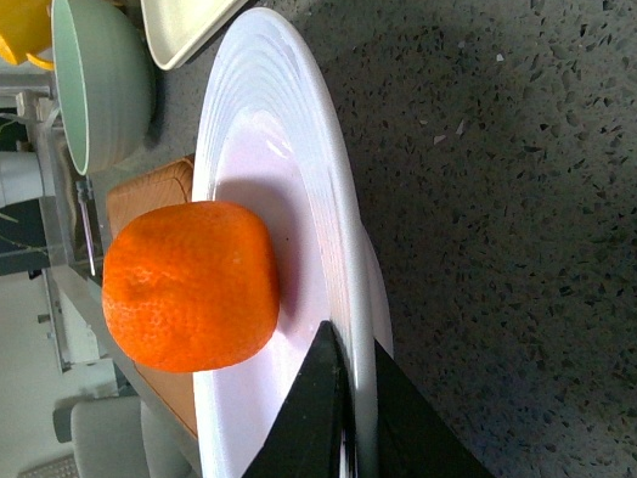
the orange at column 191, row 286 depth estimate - 16 cm.
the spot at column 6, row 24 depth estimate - 38 cm.
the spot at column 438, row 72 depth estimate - 14 cm.
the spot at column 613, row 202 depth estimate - 11 cm.
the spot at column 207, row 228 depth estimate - 17 cm.
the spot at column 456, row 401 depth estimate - 15 cm.
